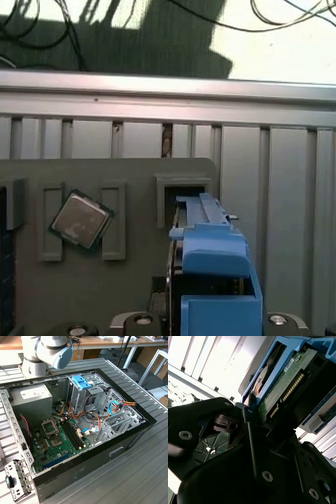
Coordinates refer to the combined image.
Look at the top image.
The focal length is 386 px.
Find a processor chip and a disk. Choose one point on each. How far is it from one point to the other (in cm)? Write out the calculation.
Processor chip: pixel (81, 218), depth ≈ 28.6 cm
Disk: pixel (214, 295), depth ≈ 11.1 cm
Offset in the image plane ≈ 8.4 cm
Depth offset = 28.6 − 11.1 = 17.5 cm
Total distance = √(offset in the image plane² + depth offset²) = √(8.4² + 17.5²) = 19.4 cm
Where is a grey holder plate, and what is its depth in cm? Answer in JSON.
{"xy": [132, 172], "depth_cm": 30.0}
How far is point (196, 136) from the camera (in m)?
0.313
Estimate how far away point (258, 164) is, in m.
0.317
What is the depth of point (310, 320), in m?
0.316
